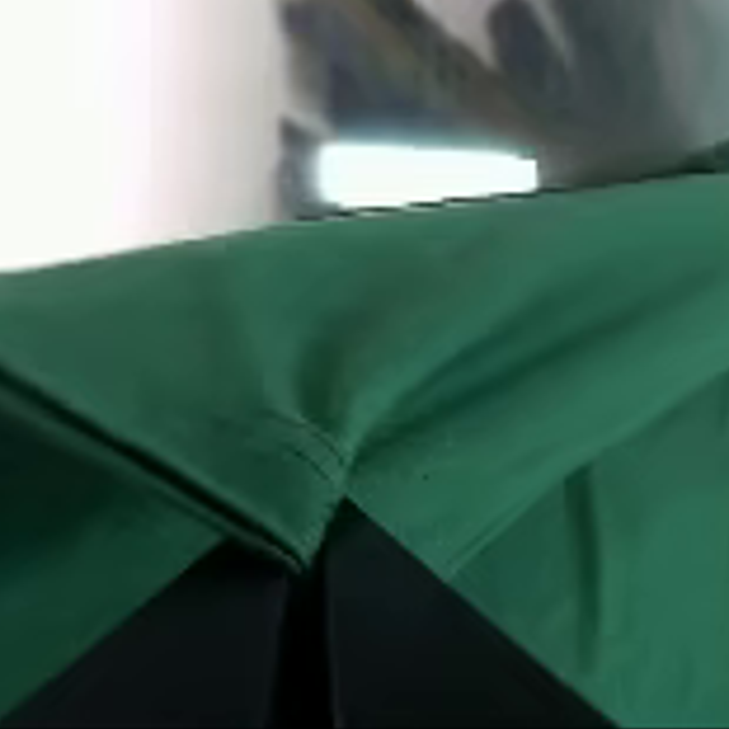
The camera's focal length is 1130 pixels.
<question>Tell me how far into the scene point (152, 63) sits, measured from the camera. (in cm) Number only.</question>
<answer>30.6</answer>
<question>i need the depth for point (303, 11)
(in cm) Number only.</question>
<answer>35.0</answer>
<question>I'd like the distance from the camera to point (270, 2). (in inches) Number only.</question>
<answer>13.3</answer>
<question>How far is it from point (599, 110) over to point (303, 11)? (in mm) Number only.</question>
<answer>183</answer>
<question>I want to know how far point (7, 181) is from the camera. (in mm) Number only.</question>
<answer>272</answer>
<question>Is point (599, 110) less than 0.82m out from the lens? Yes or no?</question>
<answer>yes</answer>
